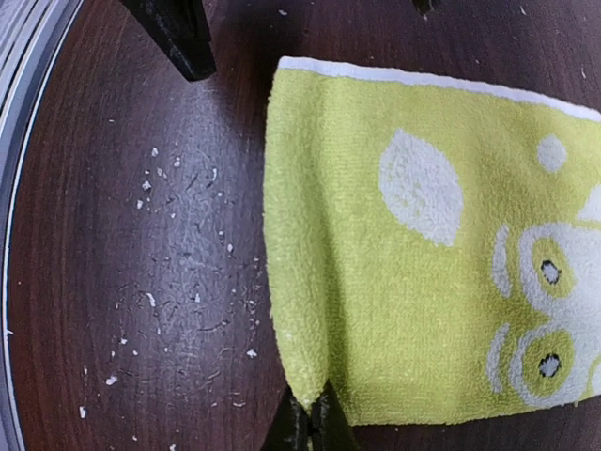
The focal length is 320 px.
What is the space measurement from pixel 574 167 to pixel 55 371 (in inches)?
10.37

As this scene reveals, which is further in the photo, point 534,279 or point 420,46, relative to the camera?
point 420,46

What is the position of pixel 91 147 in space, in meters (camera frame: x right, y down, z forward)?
(-0.106, -0.038, 0.130)

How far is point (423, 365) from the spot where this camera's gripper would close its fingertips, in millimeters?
39

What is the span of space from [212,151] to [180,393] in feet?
0.326

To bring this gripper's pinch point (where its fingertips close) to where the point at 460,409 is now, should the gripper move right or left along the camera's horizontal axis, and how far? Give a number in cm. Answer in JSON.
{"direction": "right", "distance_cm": 5.4}

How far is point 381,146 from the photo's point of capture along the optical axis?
0.110 metres

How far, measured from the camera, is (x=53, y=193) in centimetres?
12.9

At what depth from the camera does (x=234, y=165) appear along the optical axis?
121 mm

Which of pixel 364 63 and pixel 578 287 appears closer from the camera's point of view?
pixel 578 287

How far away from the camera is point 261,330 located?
0.111 meters

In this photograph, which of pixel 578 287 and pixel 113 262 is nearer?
pixel 578 287

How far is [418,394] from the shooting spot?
0.093 metres

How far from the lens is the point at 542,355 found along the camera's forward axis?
8.9cm

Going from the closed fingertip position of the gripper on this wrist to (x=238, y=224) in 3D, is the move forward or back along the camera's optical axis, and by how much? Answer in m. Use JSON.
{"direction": "forward", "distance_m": 0.025}

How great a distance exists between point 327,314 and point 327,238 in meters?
0.024

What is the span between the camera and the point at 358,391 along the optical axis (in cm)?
9.5

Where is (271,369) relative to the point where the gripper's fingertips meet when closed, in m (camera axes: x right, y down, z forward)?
(-0.014, -0.001, 0.016)

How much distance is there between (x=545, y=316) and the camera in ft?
0.300

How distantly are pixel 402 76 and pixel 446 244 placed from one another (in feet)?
0.227

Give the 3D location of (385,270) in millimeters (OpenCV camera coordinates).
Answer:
(27, 15, 103)

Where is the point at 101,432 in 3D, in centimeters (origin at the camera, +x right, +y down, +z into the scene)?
(-9.9, 10.2, 11.0)

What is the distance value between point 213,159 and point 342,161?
0.168ft

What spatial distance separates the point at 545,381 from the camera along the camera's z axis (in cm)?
8.6

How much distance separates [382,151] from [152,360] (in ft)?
0.400
